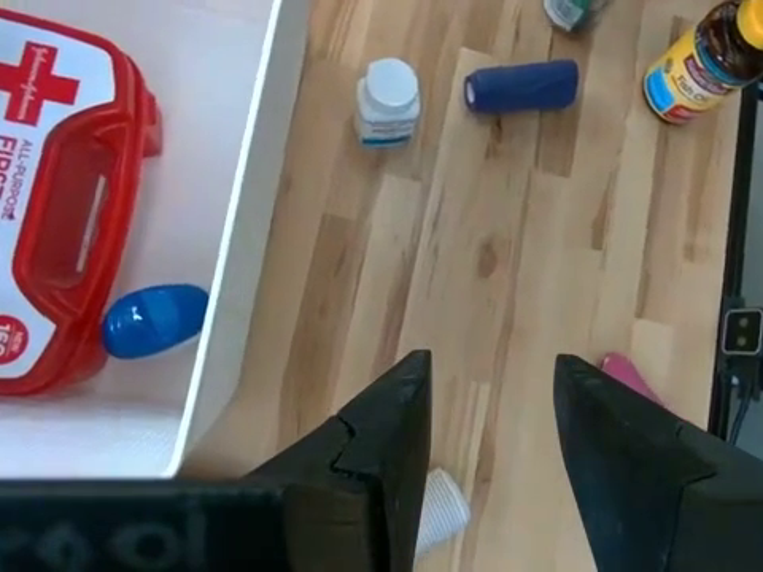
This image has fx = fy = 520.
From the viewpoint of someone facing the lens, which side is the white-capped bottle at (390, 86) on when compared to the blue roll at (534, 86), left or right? Right
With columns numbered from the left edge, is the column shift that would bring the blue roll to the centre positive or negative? Negative
